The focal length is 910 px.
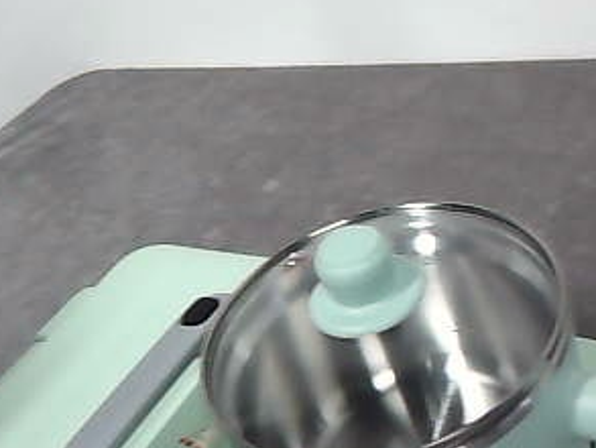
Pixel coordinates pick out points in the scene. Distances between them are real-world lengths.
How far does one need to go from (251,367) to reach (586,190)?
0.339 m

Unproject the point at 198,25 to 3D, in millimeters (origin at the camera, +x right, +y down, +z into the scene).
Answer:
(-105, -210, 1008)

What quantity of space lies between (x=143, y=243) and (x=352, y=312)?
0.447 meters

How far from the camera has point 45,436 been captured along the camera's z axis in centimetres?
48.0

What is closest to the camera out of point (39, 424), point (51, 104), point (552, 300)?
point (552, 300)

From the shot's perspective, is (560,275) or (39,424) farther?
(39,424)

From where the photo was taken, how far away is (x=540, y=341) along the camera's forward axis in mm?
354

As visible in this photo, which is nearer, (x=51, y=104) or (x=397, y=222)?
(x=397, y=222)

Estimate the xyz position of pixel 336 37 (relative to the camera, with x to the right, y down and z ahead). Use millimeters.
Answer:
(39, -183, 922)

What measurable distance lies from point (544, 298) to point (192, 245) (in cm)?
43.0

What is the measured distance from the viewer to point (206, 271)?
555mm

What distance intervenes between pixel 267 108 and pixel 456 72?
18.6 cm

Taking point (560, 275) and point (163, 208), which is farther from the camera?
point (163, 208)

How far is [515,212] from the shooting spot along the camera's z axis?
0.649 m

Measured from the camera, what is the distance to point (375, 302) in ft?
1.170

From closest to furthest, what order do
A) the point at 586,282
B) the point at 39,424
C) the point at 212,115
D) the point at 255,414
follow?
the point at 255,414 → the point at 39,424 → the point at 586,282 → the point at 212,115

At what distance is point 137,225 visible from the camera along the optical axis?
0.804 metres

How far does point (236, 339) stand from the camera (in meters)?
0.411

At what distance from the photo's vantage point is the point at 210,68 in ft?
3.365

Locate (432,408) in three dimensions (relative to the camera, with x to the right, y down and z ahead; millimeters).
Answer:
(53, 73, 355)

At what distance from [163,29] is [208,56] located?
0.189ft

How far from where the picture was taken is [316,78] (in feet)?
3.033

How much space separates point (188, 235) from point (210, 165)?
0.341 feet
